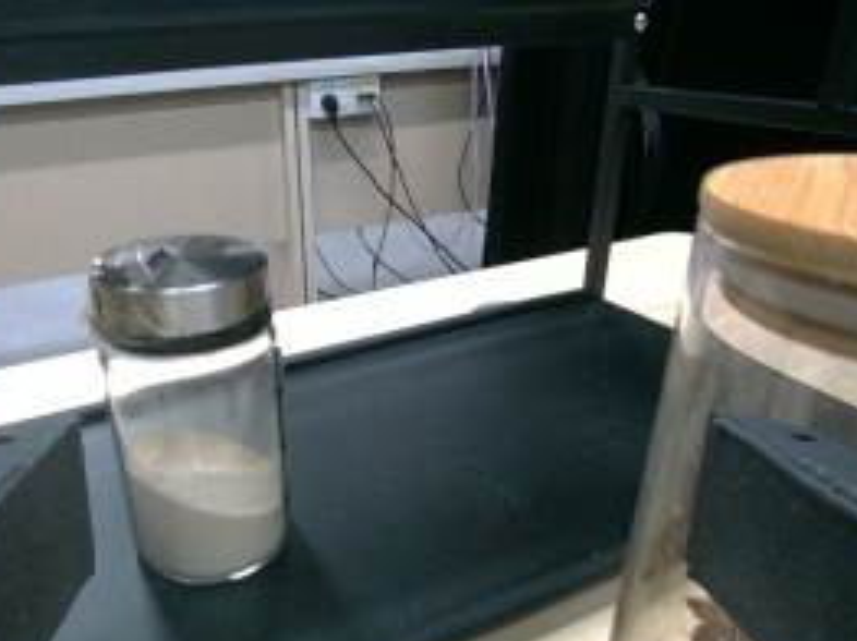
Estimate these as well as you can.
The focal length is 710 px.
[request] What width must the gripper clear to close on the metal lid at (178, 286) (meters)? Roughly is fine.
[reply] 0.05
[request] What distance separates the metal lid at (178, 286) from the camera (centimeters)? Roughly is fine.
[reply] 20
